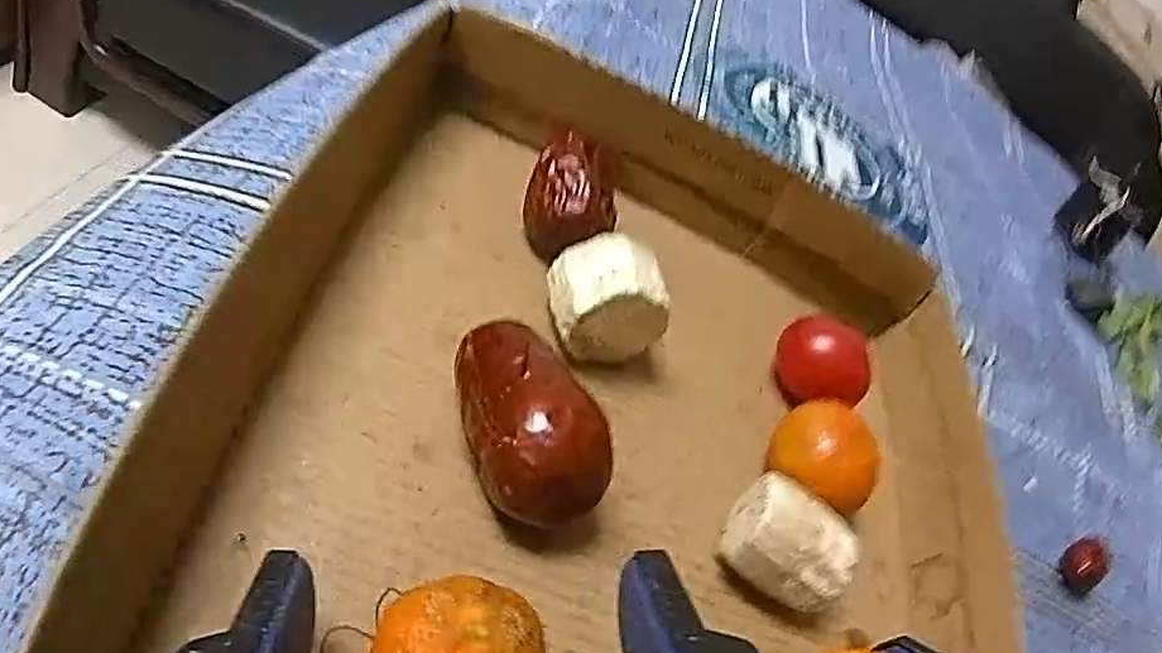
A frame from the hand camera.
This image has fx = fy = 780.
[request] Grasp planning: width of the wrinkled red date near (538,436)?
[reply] 27mm
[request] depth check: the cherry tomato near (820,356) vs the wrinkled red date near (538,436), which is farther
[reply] the cherry tomato
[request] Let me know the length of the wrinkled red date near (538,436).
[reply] 45mm
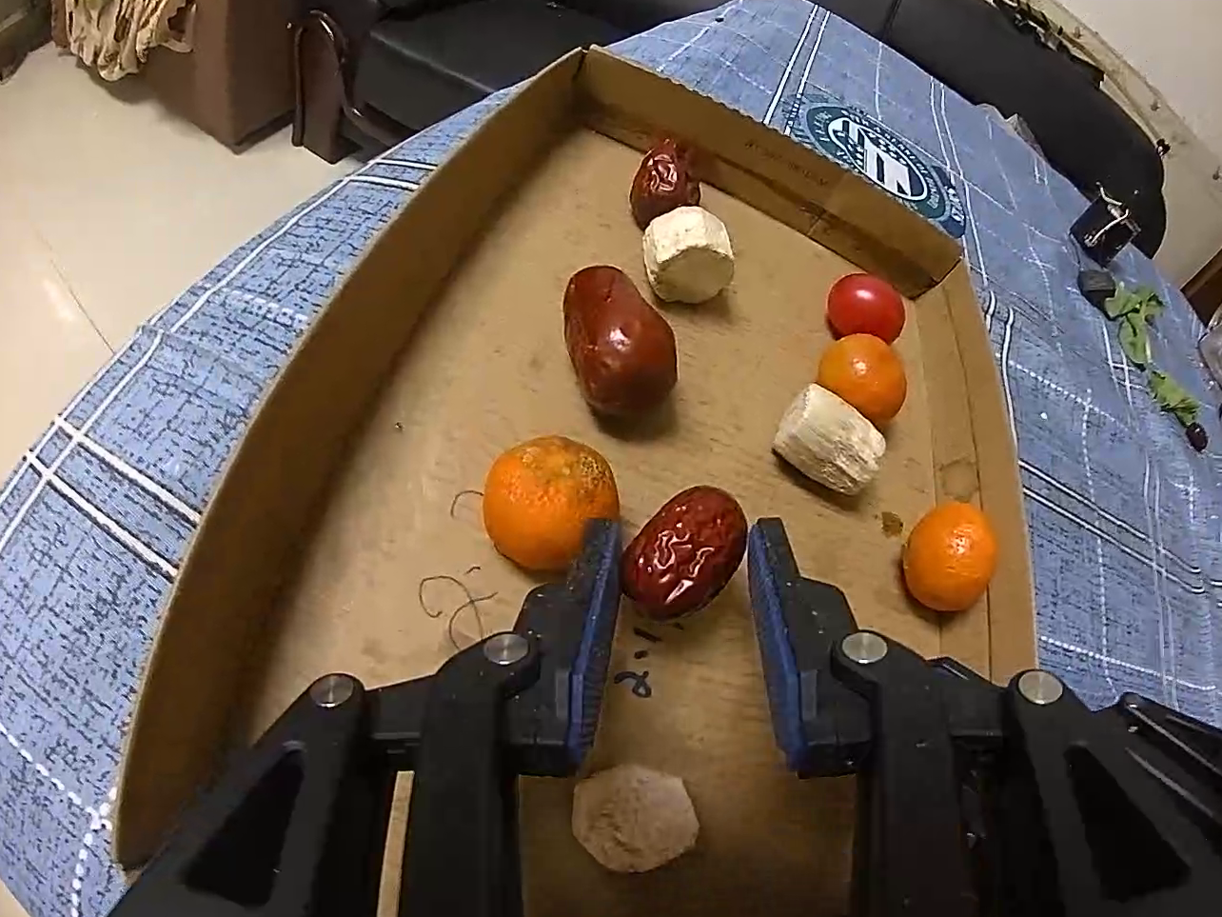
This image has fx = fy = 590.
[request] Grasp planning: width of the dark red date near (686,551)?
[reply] 20mm
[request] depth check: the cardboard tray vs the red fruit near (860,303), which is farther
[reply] the red fruit
